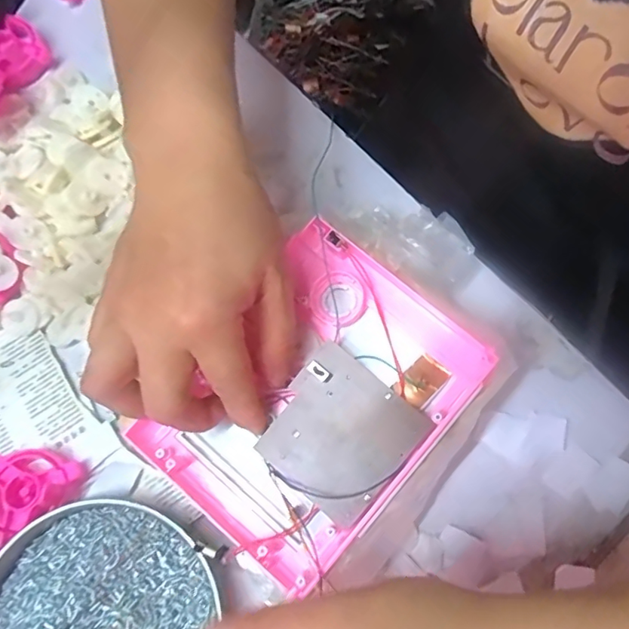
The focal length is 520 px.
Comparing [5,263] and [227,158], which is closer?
[227,158]

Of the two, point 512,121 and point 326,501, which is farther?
point 512,121

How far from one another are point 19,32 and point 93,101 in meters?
0.093

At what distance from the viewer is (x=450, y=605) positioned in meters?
0.169

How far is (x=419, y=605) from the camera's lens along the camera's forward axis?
0.563 feet

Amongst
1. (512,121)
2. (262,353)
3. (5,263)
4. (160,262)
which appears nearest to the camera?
(160,262)

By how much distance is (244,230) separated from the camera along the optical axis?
0.246 meters

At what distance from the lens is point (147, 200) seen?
0.801ft

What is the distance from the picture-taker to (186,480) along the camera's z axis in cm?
29.2

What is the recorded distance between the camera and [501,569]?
27.5cm

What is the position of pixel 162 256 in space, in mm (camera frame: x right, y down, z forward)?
(-65, -25, 241)

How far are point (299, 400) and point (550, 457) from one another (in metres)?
0.152

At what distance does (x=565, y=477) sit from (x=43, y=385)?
32.7 centimetres

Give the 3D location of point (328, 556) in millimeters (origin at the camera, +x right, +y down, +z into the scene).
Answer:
(8, 124, 258)

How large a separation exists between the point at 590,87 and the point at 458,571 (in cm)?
25.2

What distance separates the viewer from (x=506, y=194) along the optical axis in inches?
15.47

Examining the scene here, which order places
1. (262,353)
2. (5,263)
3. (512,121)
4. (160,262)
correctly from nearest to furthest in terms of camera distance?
(160,262) → (262,353) → (5,263) → (512,121)

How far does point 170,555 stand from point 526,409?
224 mm

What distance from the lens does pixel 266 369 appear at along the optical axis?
10.77 inches

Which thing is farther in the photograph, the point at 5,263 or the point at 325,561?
the point at 5,263

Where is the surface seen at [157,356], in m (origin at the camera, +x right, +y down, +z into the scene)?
(-0.068, 0.019, 0.241)

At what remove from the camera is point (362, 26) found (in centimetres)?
73.1

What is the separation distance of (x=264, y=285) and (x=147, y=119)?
0.288 feet
